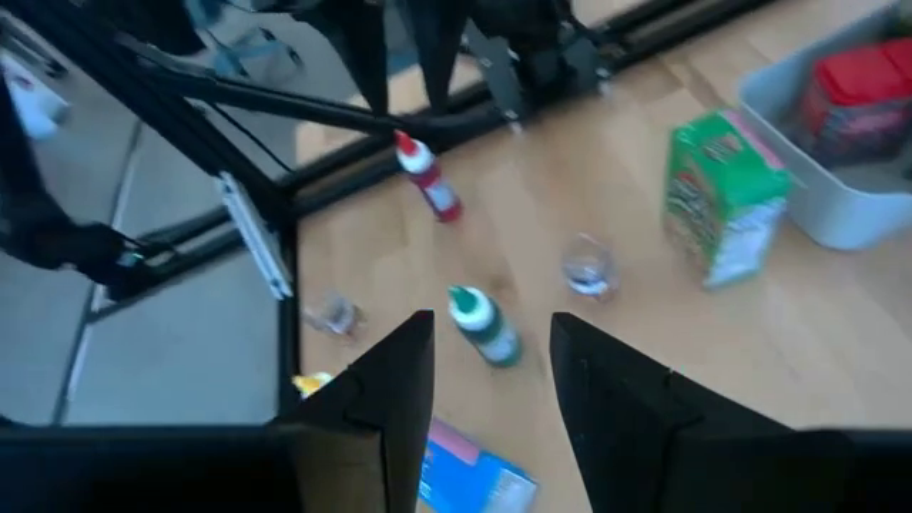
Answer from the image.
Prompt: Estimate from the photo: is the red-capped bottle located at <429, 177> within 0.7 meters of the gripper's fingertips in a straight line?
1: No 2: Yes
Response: 2

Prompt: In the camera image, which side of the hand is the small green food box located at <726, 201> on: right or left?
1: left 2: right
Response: 2

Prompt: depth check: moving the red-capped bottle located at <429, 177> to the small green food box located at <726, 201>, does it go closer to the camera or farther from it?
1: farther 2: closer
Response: 2

